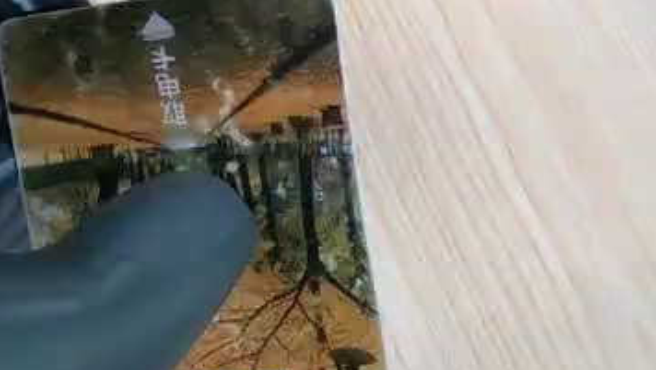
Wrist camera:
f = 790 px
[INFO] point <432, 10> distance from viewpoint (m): 0.240
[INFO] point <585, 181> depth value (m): 0.233
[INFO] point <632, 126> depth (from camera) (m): 0.248
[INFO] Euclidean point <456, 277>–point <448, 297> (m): 0.006
